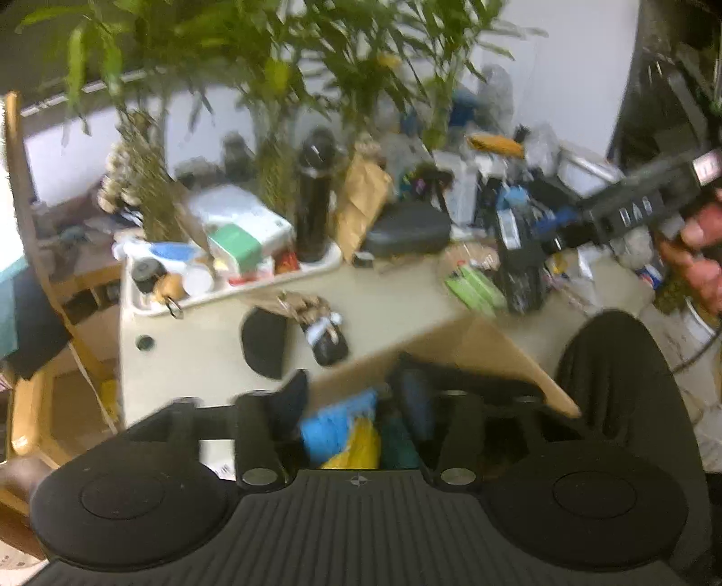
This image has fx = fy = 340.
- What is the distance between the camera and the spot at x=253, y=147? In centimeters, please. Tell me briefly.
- About 99.1 centimetres.
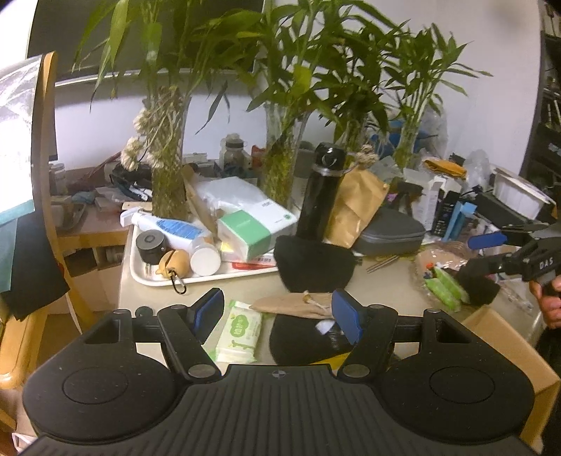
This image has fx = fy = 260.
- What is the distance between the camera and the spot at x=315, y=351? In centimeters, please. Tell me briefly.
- About 32.4 centimetres.
